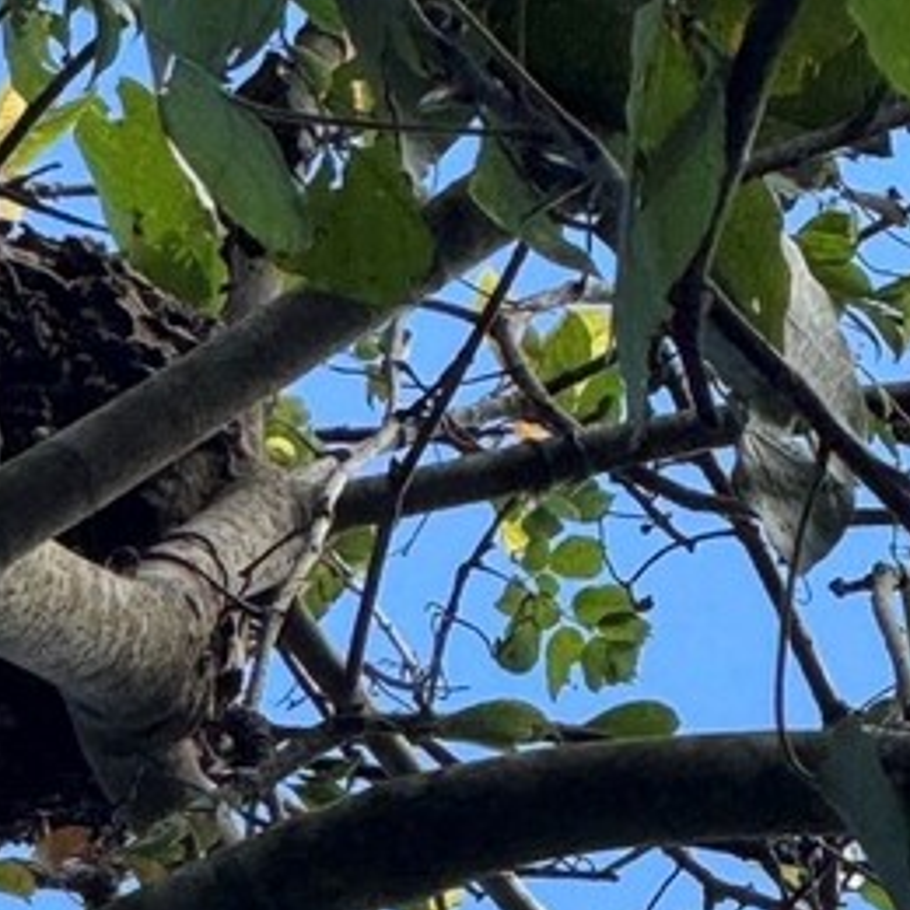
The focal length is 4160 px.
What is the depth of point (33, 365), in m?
3.07
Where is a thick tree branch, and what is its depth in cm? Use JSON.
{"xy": [197, 400], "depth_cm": 256.2}
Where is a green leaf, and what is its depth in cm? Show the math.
Position in the image: (663, 187)
Opposite edges: (635, 418), (666, 5)
Size in the image = sqrt((666 - 635)^2 + (418 - 5)^2) = 414 px
True size: about 15.9 cm
Depth = focal length * true size / size in the image = 4160 * 15.9 / 414 = 159.8 cm
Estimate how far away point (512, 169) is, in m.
1.85
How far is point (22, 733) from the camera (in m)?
3.09
